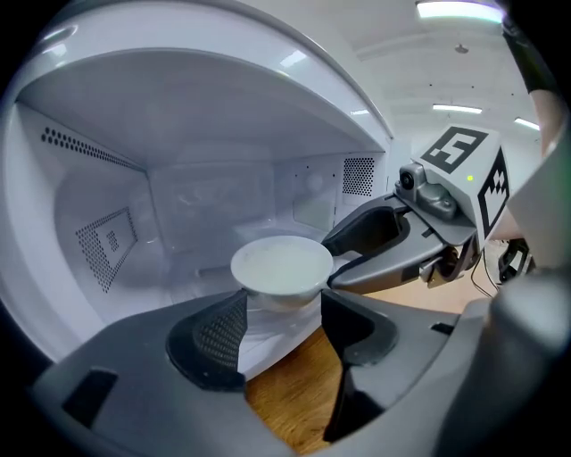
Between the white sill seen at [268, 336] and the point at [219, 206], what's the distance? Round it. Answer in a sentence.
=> It's about 0.28 m.
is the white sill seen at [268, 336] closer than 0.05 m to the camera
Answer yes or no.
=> no
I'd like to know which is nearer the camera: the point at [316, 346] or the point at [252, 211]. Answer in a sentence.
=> That would be the point at [316, 346].
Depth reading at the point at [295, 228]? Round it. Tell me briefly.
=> 0.33 m or so.
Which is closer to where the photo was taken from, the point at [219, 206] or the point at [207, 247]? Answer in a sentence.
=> The point at [207, 247] is the nearer one.
